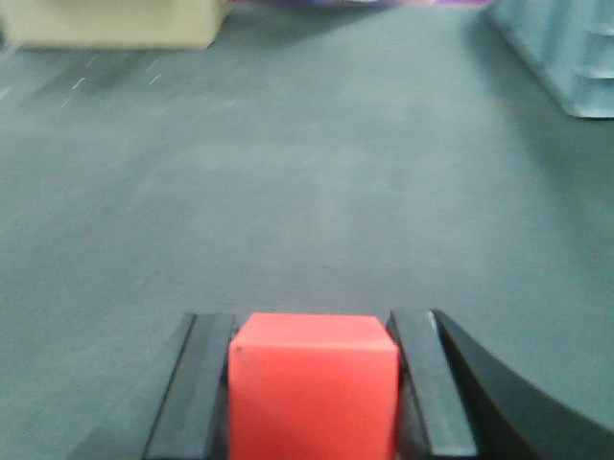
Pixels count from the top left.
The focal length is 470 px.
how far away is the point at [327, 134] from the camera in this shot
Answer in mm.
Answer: 718 millimeters
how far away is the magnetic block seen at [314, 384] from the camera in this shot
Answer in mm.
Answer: 91 millimeters
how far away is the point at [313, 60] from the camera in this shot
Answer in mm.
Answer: 935 millimeters
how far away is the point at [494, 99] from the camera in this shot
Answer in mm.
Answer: 779 millimeters
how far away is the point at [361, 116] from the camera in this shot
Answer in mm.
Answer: 757 millimeters
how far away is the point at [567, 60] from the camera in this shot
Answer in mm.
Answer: 748 millimeters
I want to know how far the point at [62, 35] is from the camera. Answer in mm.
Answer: 1025 millimeters
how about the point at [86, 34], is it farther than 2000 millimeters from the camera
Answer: No
